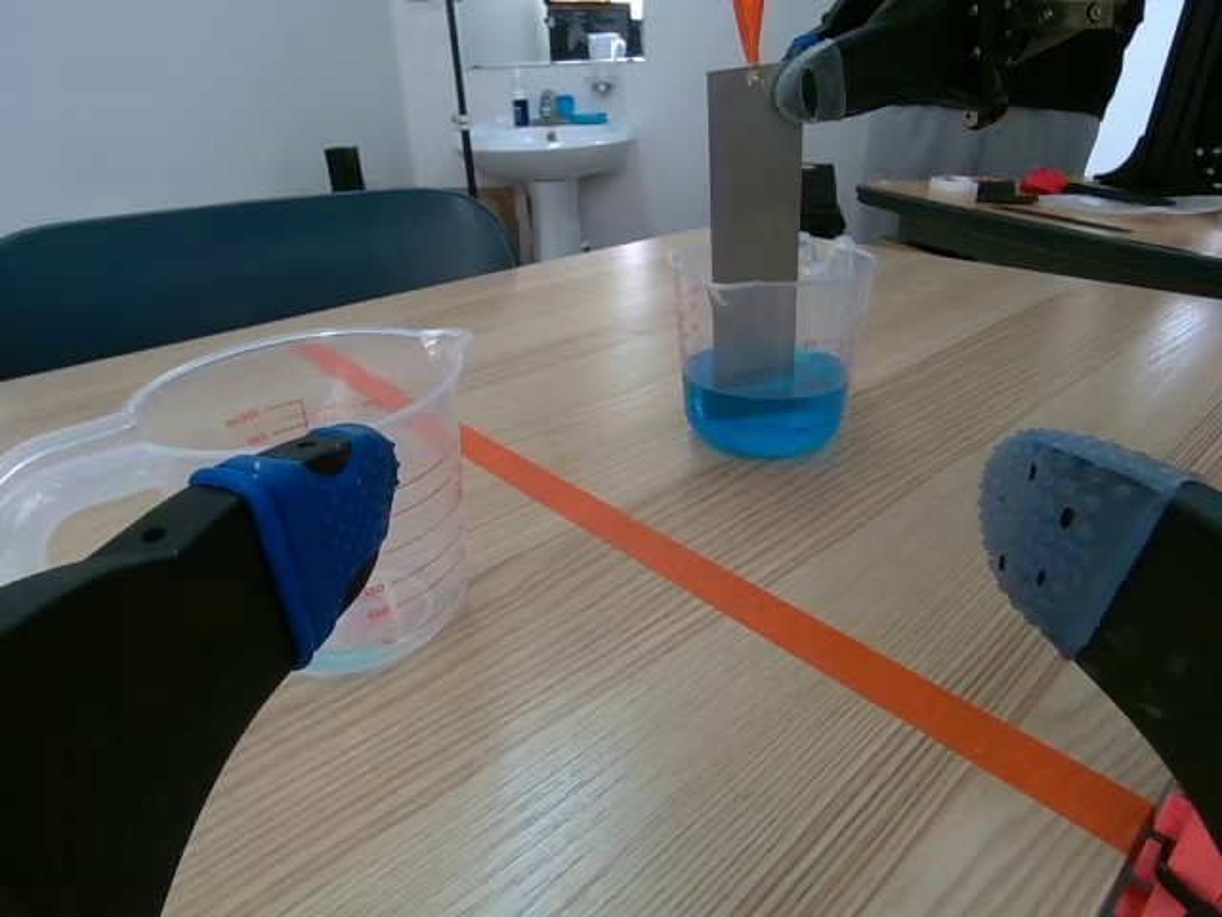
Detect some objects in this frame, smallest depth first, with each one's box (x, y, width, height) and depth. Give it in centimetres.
1. orange tape strip: [307, 346, 846, 506]; 18.2 cm
2. clear plastic measuring cup: [0, 329, 470, 345]; 24.8 cm
3. clear plastic measuring cup: [670, 235, 206, 223]; 32.4 cm
4. blue liquid: [684, 350, 164, 108]; 33.6 cm
5. dark blue chair: [0, 189, 516, 189]; 56.1 cm
6. red object: [1020, 166, 49, 29]; 94.8 cm
7. white tape roll: [928, 176, 50, 21]; 101.3 cm
8. white sink: [472, 122, 162, 138]; 235.4 cm
9. soap bottle: [512, 69, 19, 59]; 246.9 cm

